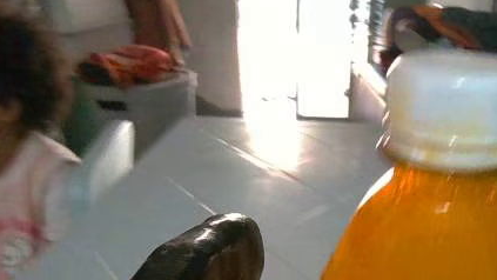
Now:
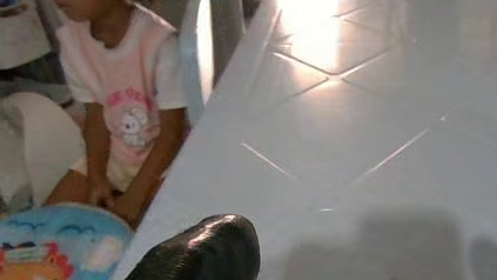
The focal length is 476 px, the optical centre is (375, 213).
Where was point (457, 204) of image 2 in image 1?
out of view
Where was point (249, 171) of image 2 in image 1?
out of view
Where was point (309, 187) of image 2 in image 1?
out of view
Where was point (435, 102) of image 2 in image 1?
out of view
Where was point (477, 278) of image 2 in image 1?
out of view
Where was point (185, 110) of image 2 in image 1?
hidden
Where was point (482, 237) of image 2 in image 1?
out of view
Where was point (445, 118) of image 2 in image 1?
out of view
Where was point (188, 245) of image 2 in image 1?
on the gripper
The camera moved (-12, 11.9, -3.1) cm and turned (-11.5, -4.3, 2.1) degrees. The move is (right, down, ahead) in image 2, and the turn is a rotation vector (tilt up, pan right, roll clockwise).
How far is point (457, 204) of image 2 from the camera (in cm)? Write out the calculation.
Match in image 1: out of view, so can't triangulate
Estimated depth: about 25.0 cm
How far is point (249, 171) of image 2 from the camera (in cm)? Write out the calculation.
Match in image 1: out of view, so can't triangulate
Estimated depth: about 27.7 cm
